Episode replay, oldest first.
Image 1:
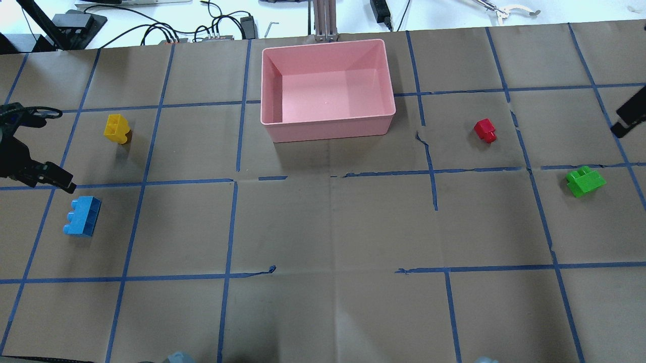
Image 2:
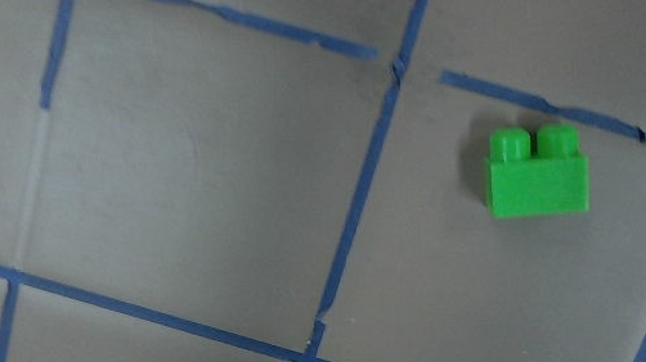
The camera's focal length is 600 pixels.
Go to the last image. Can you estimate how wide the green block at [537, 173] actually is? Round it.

Somewhere near 7 cm.

